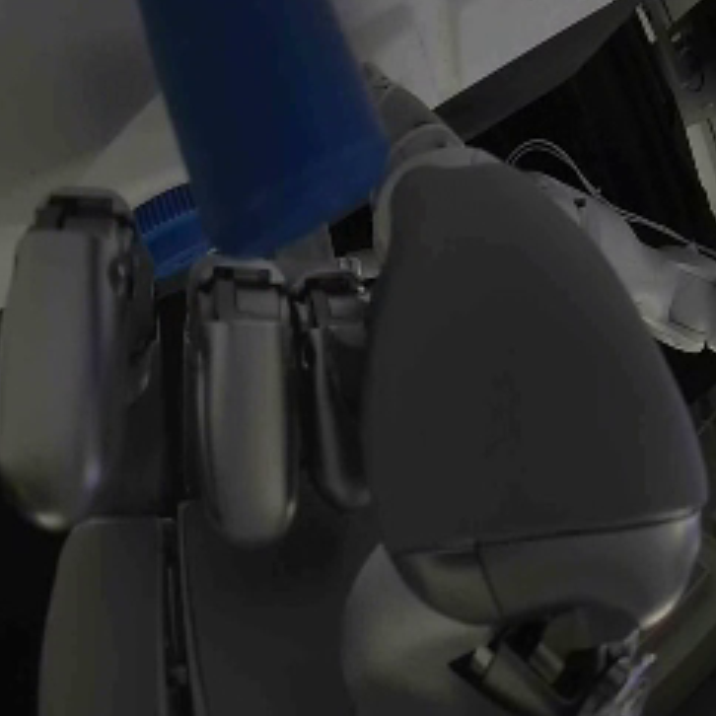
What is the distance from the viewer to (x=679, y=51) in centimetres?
97.5

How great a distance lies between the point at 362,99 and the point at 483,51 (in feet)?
0.63

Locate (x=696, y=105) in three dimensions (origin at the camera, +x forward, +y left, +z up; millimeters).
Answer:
(1011, -1285, 668)

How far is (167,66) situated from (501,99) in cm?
46.0

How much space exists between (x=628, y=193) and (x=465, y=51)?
1.33 meters

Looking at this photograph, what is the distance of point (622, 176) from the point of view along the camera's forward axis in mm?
1106

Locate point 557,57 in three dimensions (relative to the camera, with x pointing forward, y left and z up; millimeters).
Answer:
(329, -213, 242)

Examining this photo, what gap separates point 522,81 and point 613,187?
1051 millimetres

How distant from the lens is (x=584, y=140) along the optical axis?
3.749 feet

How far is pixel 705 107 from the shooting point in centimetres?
96.9

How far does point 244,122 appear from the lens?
23mm

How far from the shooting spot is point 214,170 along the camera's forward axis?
25 millimetres

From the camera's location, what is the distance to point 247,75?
0.073 ft

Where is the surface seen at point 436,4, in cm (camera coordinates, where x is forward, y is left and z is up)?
(11.5, -2.8, 10.0)

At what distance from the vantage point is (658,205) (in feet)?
3.51

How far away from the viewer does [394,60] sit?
0.12 metres

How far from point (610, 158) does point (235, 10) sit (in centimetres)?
149.1
